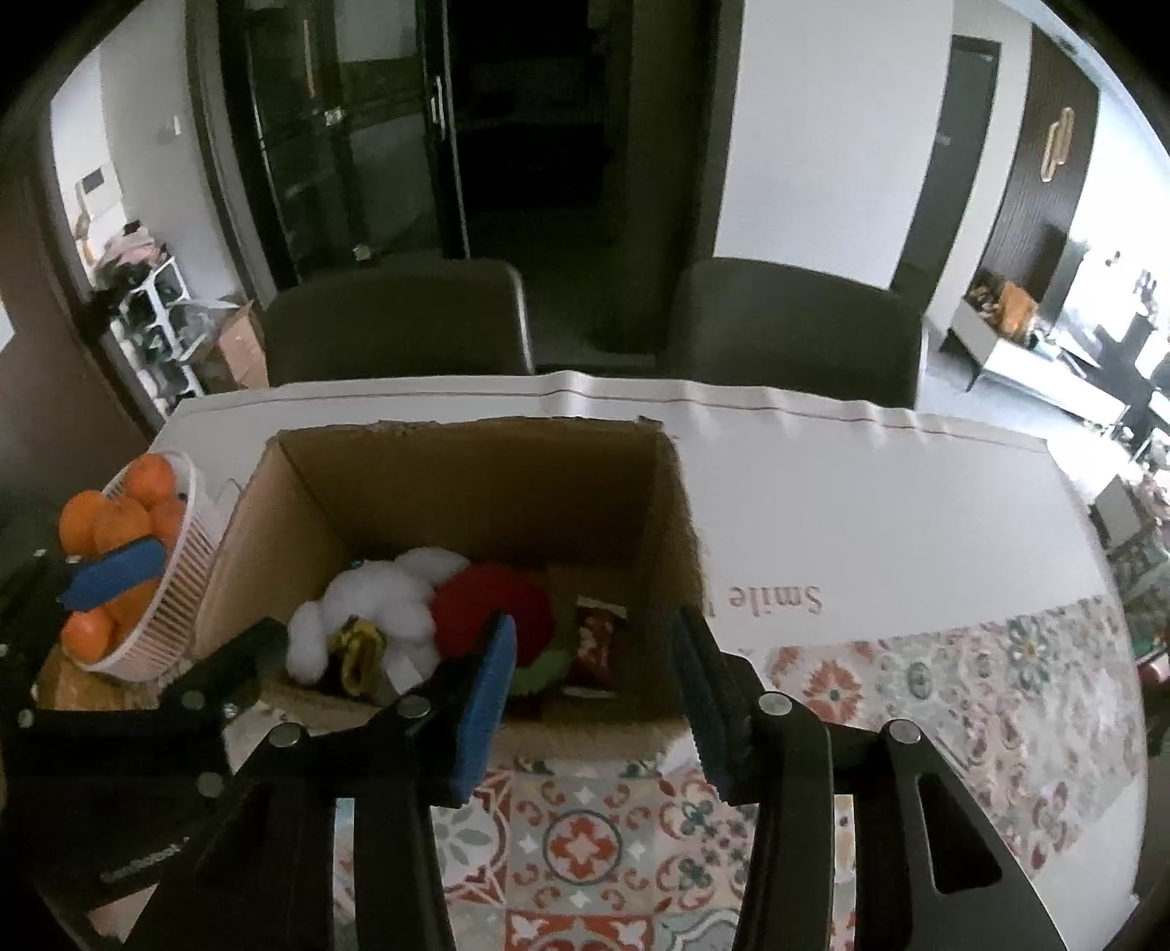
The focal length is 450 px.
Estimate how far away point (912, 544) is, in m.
0.356
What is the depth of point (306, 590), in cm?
25.3
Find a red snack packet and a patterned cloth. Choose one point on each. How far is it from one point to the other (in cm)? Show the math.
Red snack packet: pixel (597, 641), depth ≈ 27.9 cm
Patterned cloth: pixel (586, 842), depth ≈ 22.6 cm
Gap in the image plane ≈ 12.6 cm
Depth gap = 27.9 - 22.6 = 5.3 cm
Distance = sqrt(gap in the image plane^2 + depth gap^2) = sqrt(12.6^2 + 5.3^2) = 13.7 cm
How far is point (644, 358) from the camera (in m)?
1.649
